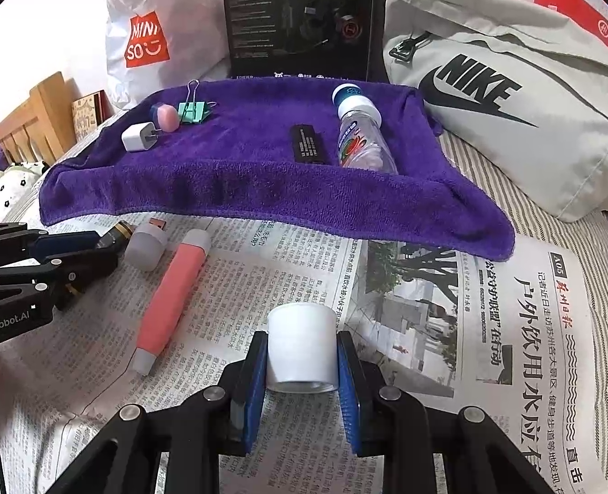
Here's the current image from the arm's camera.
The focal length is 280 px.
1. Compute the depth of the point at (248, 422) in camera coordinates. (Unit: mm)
65
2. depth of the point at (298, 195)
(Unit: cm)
16.0
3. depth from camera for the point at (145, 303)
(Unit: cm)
13.9
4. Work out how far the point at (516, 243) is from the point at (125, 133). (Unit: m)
0.372
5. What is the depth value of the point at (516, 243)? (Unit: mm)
157
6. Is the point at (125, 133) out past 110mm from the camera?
Yes.
